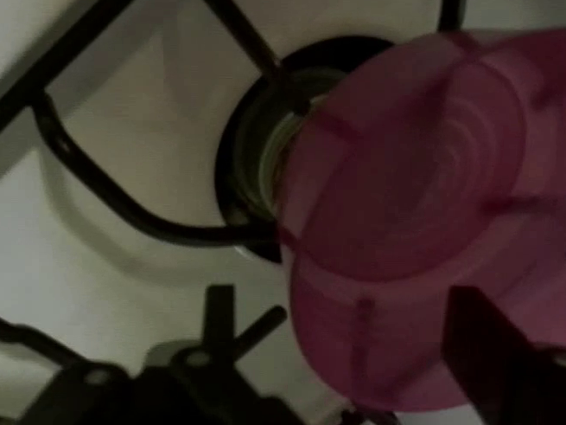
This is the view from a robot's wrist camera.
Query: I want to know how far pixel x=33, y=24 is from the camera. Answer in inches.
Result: 7.0
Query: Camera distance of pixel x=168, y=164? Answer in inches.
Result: 9.5
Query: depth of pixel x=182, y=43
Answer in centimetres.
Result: 21.7
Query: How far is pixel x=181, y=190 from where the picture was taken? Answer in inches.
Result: 9.8
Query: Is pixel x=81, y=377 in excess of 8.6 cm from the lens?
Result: yes
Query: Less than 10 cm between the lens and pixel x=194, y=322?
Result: no
